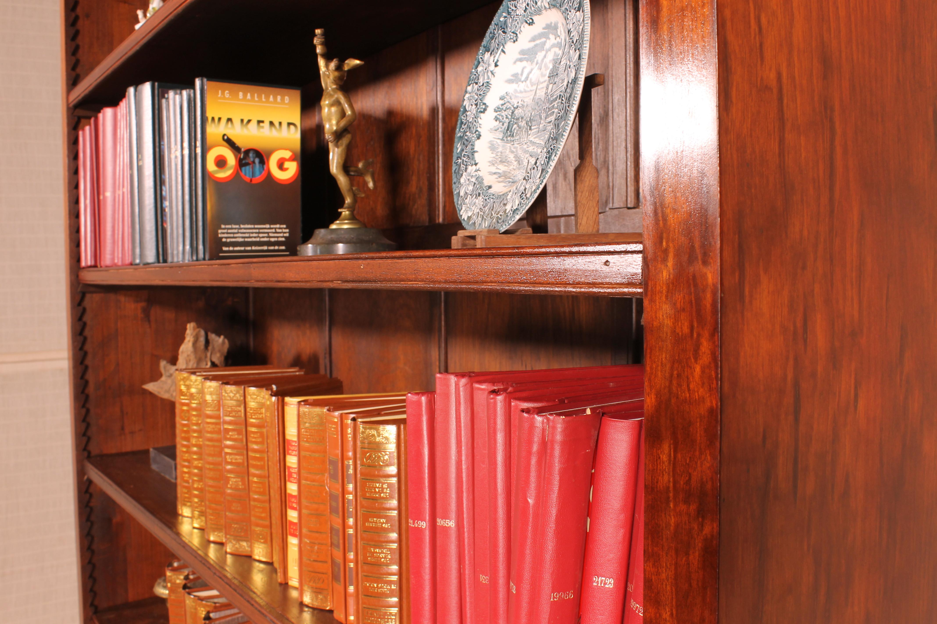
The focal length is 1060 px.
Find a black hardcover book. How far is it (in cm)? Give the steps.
Position in the image: (250, 168)
Endpoints: (246, 84), (256, 256)
Size in the image = √((256 - 246)² + (256 - 84)²) = 172 px
Physical size ≈ 21.4 cm
Distance = focal length · physical size / size in the image = 1060 · 21.4 / 172 = 131.9 cm
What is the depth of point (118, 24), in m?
1.663
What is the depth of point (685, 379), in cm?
68.1
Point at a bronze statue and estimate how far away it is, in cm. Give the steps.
Position in the image: (341, 131)
Endpoints: (322, 30), (354, 226)
Size in the image = √((354 - 322)² + (226 - 30)²) = 199 px
Physical size ≈ 21.7 cm
Distance = focal length · physical size / size in the image = 1060 · 21.7 / 199 = 115.6 cm
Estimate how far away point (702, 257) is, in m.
0.670
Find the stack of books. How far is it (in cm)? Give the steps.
Position in the image: (190, 174)
Endpoints: (80, 202), (299, 148)
Size in the image = √((299 - 80)² + (202 - 148)²) = 226 px
Physical size ≈ 28.5 cm
Distance = focal length · physical size / size in the image = 1060 · 28.5 / 226 = 133.7 cm
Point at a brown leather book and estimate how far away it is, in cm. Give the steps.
Position in the image: (319, 498)
Endpoints: (317, 606), (326, 397)
Size in the image = √((326 - 317)² + (606 - 397)²) = 209 px
Physical size ≈ 21.3 cm
Distance = focal length · physical size / size in the image = 1060 · 21.3 / 209 = 108.0 cm
